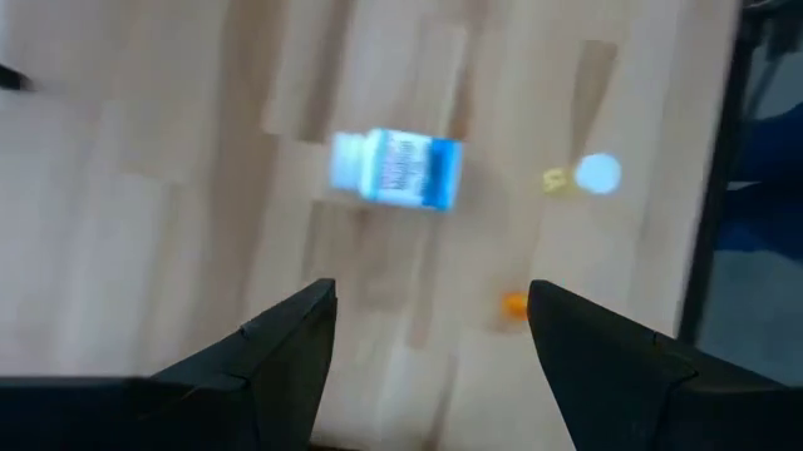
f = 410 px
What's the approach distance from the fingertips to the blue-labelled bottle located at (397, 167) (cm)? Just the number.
16.8
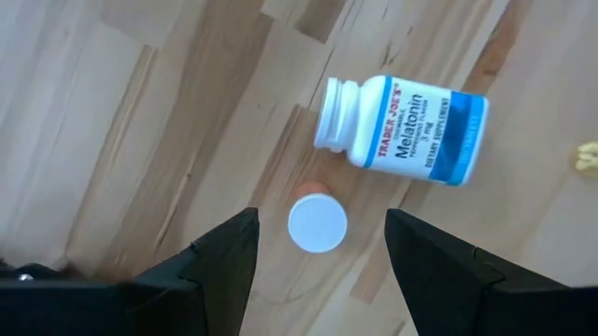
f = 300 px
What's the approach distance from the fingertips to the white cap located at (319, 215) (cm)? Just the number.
3.4
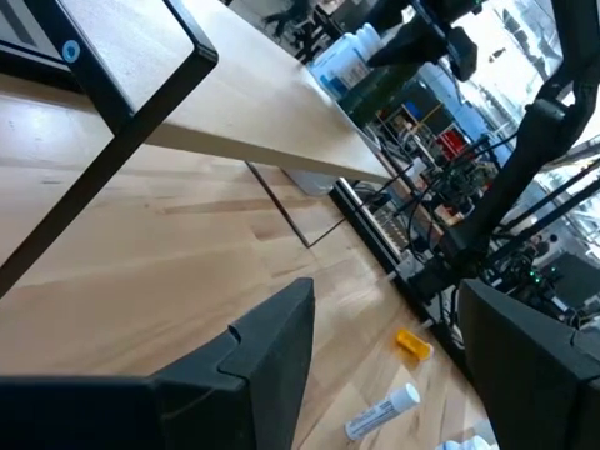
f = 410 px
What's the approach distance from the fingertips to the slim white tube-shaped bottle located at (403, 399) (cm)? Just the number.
17.5
